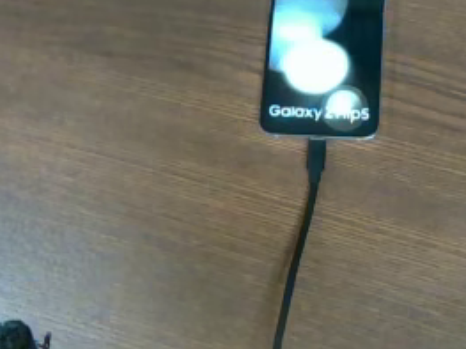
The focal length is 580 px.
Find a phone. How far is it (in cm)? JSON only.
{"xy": [319, 101], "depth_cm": 34.3}
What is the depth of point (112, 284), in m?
0.338
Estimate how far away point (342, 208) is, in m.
0.334
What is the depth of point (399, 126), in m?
0.341
